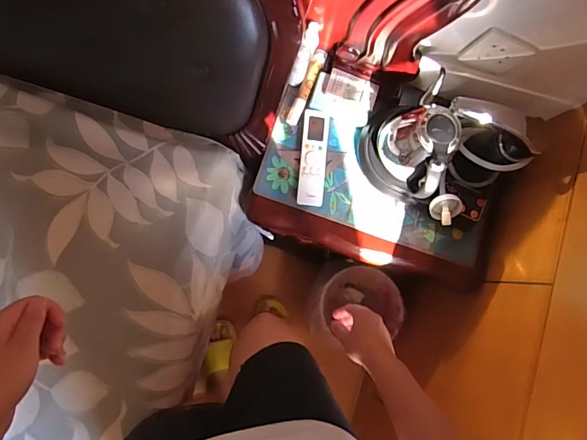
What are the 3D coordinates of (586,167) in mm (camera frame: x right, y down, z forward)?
(496, -88, 714)

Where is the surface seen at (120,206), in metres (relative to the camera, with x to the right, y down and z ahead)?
(-0.315, -0.025, 0.774)

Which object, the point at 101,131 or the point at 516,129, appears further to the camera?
the point at 101,131

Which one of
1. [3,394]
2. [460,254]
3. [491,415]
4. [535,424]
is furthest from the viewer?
[460,254]

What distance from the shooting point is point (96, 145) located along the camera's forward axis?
2.559 feet

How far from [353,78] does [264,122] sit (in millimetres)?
209

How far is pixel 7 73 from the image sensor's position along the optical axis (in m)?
0.829

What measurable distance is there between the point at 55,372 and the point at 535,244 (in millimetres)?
888

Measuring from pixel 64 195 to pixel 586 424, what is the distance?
0.883 metres

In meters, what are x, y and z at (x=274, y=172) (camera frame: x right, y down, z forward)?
(-0.037, -0.093, 0.828)

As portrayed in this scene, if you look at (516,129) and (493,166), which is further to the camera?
(493,166)

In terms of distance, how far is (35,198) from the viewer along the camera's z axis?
30.07 inches

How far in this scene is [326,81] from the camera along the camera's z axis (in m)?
0.836

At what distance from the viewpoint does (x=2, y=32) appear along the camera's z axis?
78.7 cm

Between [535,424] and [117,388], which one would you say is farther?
[117,388]

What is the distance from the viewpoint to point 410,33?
0.708 metres

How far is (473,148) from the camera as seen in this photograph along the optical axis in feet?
2.573

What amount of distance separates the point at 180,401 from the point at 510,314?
2.071ft

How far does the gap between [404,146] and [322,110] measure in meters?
0.179

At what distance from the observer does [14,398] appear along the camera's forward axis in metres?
0.344

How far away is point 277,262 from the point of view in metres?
1.317

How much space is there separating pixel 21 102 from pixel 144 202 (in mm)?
293

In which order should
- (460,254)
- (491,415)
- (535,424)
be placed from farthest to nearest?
1. (460,254)
2. (491,415)
3. (535,424)
